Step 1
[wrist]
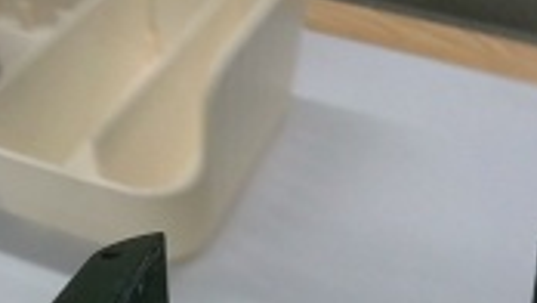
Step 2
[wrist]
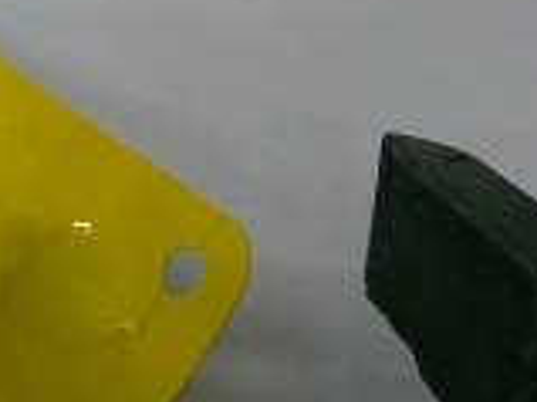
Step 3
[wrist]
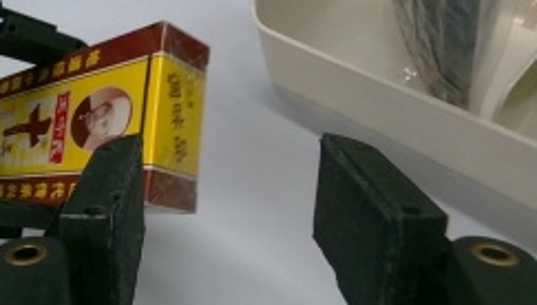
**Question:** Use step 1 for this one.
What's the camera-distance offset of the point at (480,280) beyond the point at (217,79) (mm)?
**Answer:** 49 mm

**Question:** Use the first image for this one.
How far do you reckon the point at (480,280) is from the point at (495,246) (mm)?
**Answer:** 21 mm

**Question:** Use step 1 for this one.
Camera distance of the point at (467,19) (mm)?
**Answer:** 1549 mm

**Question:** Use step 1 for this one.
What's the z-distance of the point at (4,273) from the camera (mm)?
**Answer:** 264 mm

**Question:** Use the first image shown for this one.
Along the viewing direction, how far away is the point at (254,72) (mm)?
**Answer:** 253 mm

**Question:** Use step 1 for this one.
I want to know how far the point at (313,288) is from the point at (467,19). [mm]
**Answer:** 1403 mm

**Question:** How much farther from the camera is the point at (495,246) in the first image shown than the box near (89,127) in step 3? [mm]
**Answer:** 124 mm

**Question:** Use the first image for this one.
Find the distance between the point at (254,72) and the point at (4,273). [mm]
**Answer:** 126 mm

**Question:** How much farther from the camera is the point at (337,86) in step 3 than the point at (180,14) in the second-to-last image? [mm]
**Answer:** 99 mm

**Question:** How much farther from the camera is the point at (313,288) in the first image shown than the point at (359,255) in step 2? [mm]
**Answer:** 126 mm

